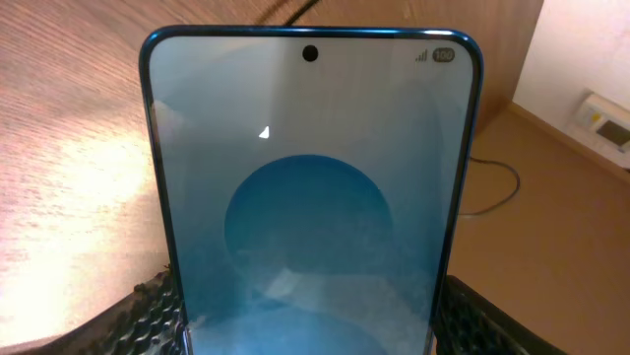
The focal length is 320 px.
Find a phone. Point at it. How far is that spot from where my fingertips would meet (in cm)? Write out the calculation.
Where the fingertips would meet: at (312, 291), depth: about 9.5 cm
Phone: at (311, 119), depth: about 7.5 cm
Ahead = object depth - fingertip depth = 7.5 - 9.5 = -2.0 cm
Right of the fingertips: about 0.0 cm
Down from the fingertips: about -4.7 cm
Distance = sqrt(ahead^2 + right^2 + down^2) = sqrt((-2.0)^2 + 0.0^2 + (-4.7)^2) = 5.1 cm
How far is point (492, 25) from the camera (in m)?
0.461
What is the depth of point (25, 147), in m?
0.181
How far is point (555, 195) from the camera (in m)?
0.783
